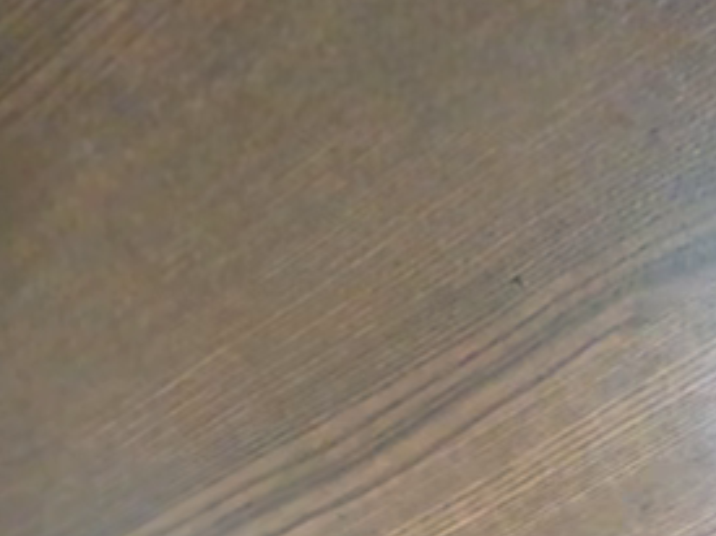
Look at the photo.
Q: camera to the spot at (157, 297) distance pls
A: 11.5 inches.
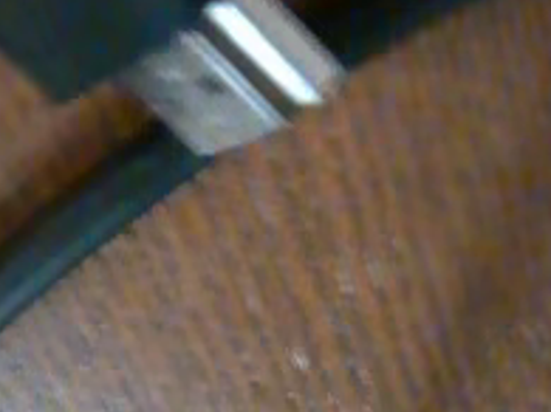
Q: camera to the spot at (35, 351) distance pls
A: 3.1 inches.
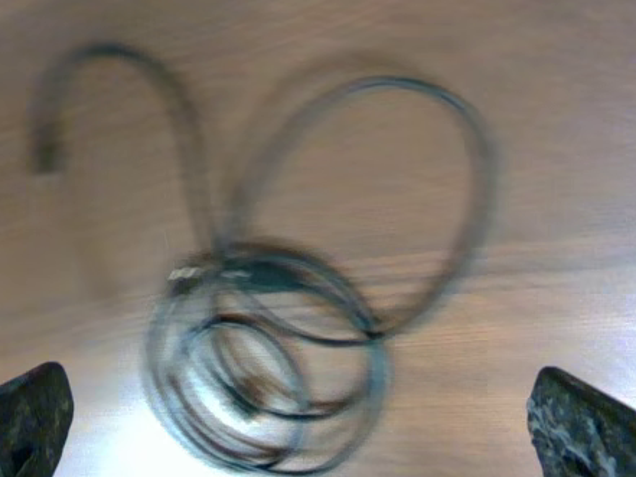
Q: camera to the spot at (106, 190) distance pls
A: 14.2 inches.
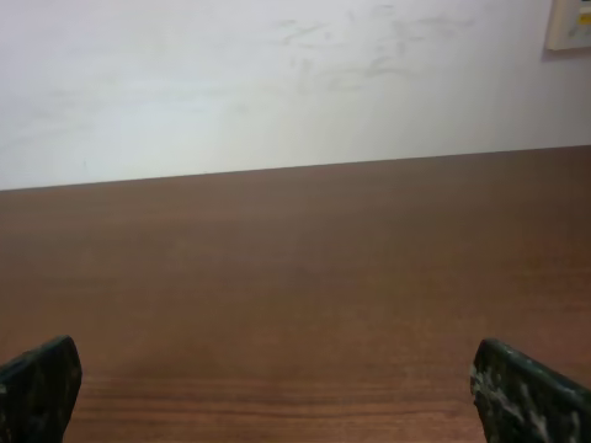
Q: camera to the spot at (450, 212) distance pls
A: 19.1 inches.
